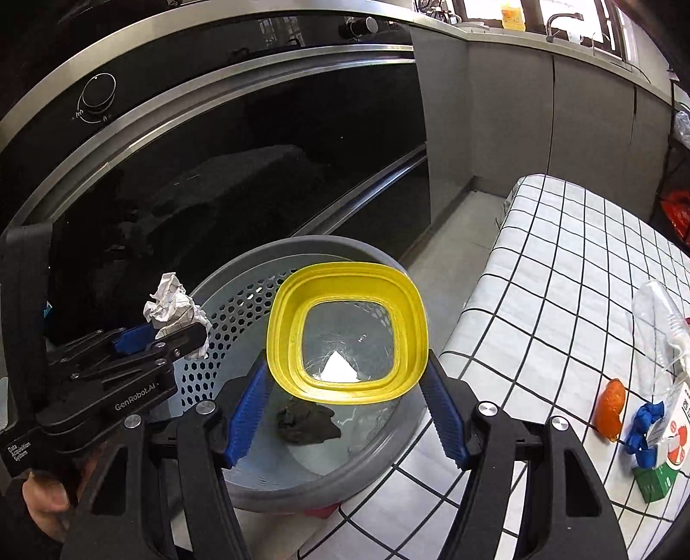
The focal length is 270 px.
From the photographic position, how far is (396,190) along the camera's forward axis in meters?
0.629

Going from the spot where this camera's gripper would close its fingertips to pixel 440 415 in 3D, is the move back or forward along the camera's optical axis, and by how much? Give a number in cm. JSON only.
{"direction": "back", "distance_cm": 4.6}

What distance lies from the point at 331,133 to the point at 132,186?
0.333m

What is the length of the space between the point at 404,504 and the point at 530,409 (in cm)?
10.8

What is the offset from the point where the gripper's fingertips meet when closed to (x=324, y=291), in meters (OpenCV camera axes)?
(-0.013, -0.038, 0.012)

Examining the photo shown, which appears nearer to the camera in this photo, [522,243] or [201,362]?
[522,243]

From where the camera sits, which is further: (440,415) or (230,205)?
(230,205)

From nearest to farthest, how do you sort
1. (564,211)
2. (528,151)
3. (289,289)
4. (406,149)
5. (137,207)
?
(289,289), (137,207), (564,211), (406,149), (528,151)

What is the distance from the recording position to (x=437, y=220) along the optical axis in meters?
0.932

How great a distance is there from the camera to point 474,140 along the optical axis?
93.6 cm

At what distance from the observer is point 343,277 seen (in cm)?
14.0

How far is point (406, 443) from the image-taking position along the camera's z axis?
142 mm

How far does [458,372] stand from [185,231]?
13.66 inches

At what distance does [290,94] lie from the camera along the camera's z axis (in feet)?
1.023

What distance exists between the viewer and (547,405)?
0.458ft

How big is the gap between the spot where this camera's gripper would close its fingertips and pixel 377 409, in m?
0.259

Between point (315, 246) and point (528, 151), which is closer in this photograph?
point (315, 246)

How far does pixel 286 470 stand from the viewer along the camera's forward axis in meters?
0.326

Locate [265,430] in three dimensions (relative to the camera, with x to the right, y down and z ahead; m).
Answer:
(-0.126, 0.214, 0.363)

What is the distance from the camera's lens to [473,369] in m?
0.174

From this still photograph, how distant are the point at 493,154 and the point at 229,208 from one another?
44.46 inches

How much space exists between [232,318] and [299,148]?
0.916 feet

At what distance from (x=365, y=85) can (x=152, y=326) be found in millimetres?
534

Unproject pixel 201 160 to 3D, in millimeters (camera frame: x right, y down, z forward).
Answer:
(-185, -170, 271)

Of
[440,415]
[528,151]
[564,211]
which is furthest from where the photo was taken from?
[528,151]

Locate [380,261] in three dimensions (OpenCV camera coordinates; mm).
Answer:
(30, -29, 234)

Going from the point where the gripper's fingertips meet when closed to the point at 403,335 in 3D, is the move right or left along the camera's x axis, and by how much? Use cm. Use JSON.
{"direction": "right", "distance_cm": 2.7}
